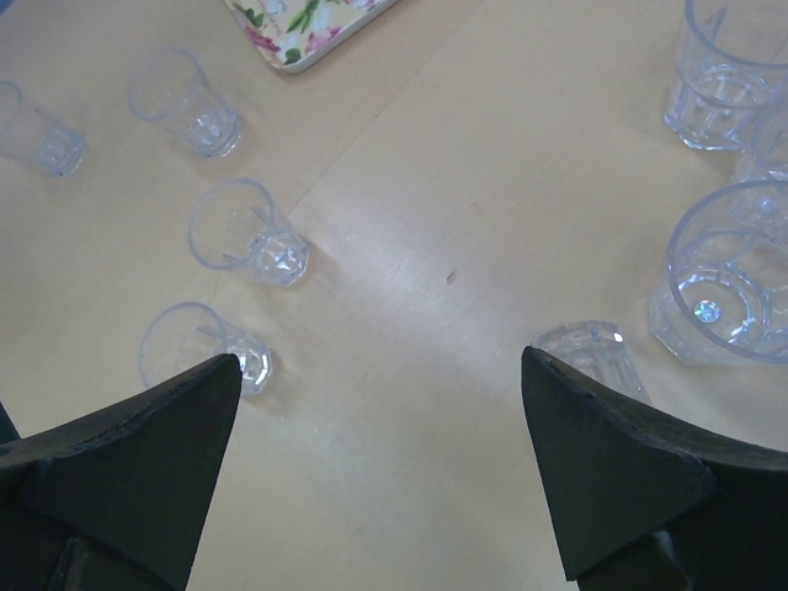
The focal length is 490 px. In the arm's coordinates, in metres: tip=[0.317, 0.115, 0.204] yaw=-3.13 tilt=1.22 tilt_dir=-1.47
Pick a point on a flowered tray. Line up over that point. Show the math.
Flowered tray: at (293, 31)
Spot straight below the gripper: (459, 418)
Offset right in the image ≈ -0.127 m
Offset up in the image ≈ 0.342 m
Image right, in the arm's axes = (cos(yaw), sin(yaw)) = (cos(-3.13), sin(-3.13)) = (-1.000, -0.012)
Image up, in the arm's axes = (-sin(yaw), cos(yaw)) = (0.012, -1.000)
Move = offset right · image right + offset up · image up = -0.127 · (-1.000, -0.012) + 0.342 · (0.012, -1.000) = (0.131, -0.340) m
New position = tip + move = (0.317, 0.115) + (0.131, -0.340) = (0.448, -0.225) m
Length of the move = √(0.131² + (-0.340)²) = 0.364 m
Lined up before moving (within 0.02 m)? 0.364 ≥ 0.02, so no
